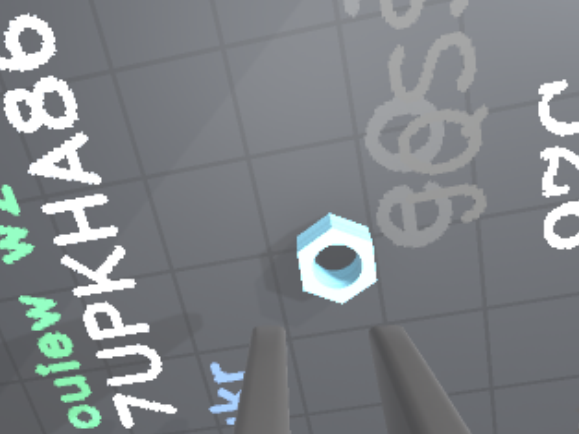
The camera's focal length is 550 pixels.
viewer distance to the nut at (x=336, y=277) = 152 millimeters
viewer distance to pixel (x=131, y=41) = 132 millimeters
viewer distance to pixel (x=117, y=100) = 138 millimeters
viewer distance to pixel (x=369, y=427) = 177 millimeters
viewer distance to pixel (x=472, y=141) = 142 millimeters
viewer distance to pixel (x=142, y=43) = 132 millimeters
